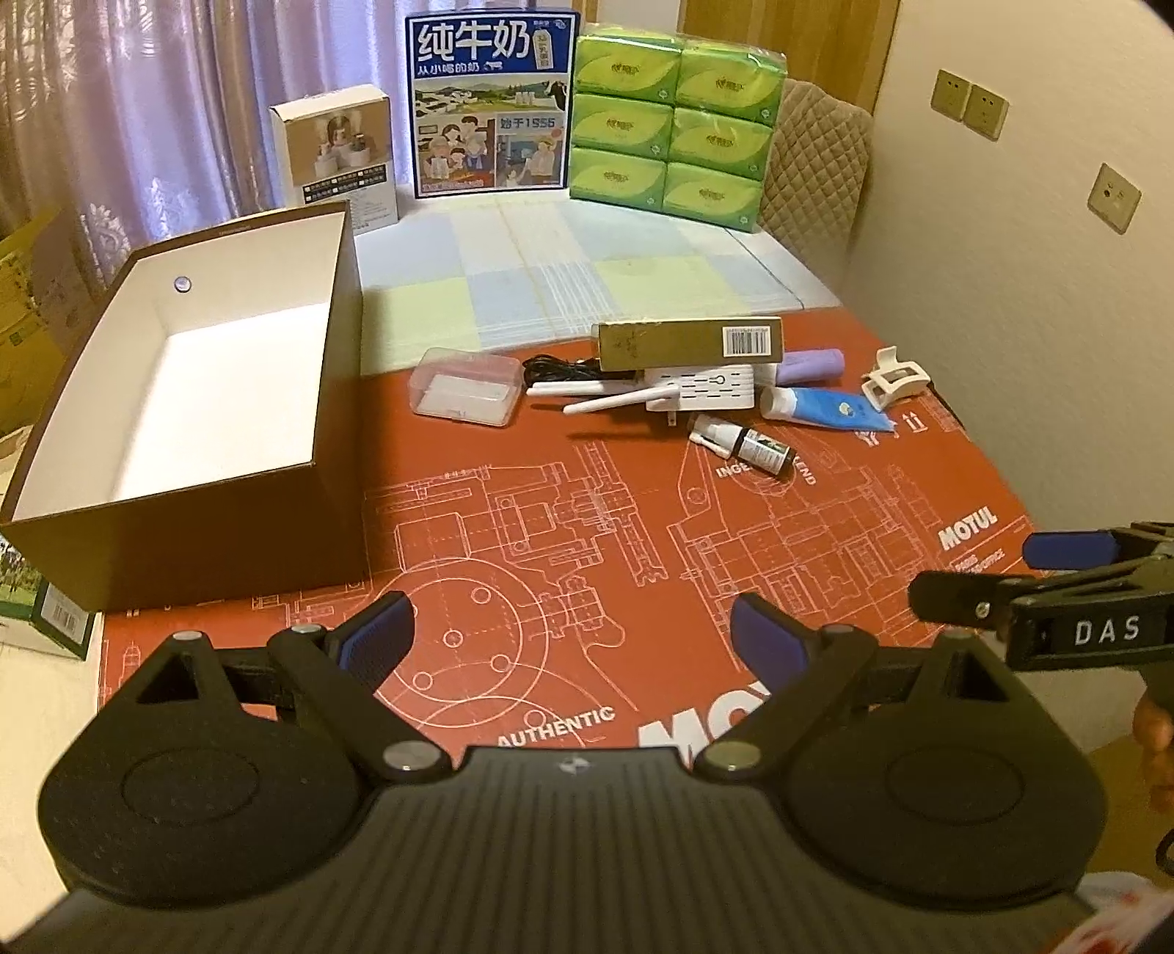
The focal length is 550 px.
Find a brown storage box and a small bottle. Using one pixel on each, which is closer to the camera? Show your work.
Brown storage box: at (189, 465), depth ≈ 37.9 cm
Small bottle: at (727, 439), depth ≈ 41.8 cm
Compare the depths: 37.9 < 41.8
Closer to the camera: brown storage box
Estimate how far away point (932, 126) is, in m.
0.744
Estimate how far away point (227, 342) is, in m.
0.480
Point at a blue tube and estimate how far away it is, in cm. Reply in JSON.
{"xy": [805, 405], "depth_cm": 44.1}
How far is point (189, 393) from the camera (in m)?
0.431
